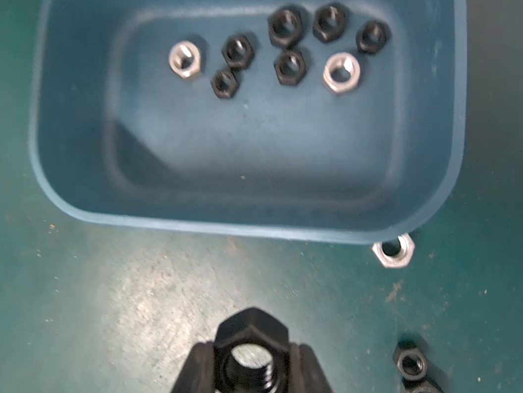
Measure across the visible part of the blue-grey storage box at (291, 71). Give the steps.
True size ≈ 24.9 cm
Edge pixels: (35, 55), (466, 83)
Apparent size = √((466 − 35)² + (83 − 55)²) = 432 px
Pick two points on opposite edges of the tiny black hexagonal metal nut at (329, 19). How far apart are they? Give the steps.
True size ≈ 2.6 cm
Edge pixels: (329, 4), (329, 41)
Apparent size = 41 − 4 = 37 px
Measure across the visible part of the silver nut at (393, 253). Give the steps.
True size ≈ 2.4 cm
Edge pixels: (378, 258), (415, 247)
Apparent size = √((415 − 378)² + (258 − 247)²) = 39 px
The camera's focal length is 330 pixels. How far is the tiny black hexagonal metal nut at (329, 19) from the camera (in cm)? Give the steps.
Distance from the camera = focal length × true size ÷ apparent size = 330 × 2.6 ÷ 37 = 23.2 cm
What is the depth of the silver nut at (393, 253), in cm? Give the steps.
Distance from the camera = focal length × true size ÷ apparent size = 330 × 2.4 ÷ 39 = 20.3 cm
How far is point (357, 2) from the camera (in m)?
0.240
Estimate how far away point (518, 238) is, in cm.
21.4
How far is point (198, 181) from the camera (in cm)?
25.3
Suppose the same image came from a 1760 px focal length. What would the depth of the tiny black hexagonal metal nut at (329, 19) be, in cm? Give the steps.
Distance from the camera = focal length × true size ÷ apparent size = 1760 × 2.6 ÷ 37 = 123.7 cm
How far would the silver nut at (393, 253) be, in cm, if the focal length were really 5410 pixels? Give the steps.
Distance from the camera = focal length × true size ÷ apparent size = 5410 × 2.4 ÷ 39 = 332.9 cm
